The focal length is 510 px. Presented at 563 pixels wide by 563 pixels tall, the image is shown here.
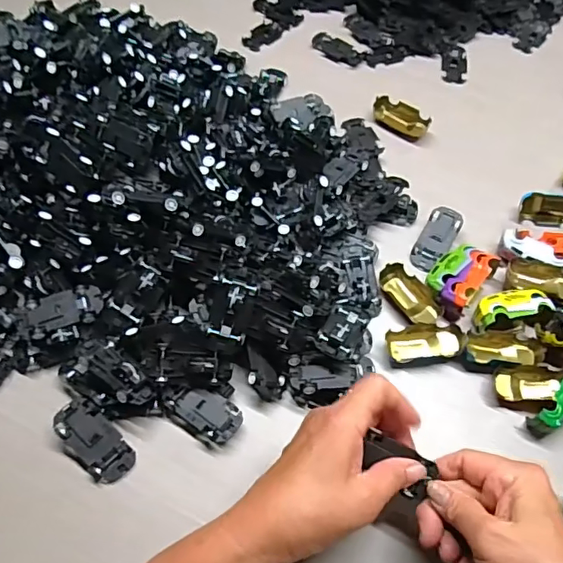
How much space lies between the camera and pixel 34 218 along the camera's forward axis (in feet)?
1.44

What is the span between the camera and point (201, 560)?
0.872ft

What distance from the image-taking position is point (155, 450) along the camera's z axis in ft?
1.24

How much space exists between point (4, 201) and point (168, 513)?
30.5 centimetres

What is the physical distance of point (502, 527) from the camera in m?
0.26

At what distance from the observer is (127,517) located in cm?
35.7

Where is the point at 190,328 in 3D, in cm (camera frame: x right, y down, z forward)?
(-6.7, 3.5, 38.5)

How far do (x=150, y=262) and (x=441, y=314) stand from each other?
0.24 meters

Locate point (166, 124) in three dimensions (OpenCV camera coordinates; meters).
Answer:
(-0.096, -0.132, 0.462)

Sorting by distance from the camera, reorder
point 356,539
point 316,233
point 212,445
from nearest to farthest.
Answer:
point 356,539
point 212,445
point 316,233

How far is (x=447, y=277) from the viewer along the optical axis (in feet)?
1.40

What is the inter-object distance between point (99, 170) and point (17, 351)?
157 millimetres

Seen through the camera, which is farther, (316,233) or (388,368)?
(316,233)

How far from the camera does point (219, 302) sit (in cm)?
38.6

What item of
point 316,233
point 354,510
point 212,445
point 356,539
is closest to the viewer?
point 354,510

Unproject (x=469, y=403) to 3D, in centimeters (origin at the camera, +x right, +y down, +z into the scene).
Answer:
(15.4, 10.0, 40.3)

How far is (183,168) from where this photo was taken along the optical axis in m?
0.42

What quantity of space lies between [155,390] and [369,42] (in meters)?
0.48

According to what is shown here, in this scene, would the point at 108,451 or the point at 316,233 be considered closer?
the point at 108,451

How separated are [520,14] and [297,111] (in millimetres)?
344

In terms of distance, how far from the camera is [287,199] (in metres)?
0.48

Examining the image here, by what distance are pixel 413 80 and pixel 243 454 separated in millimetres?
462
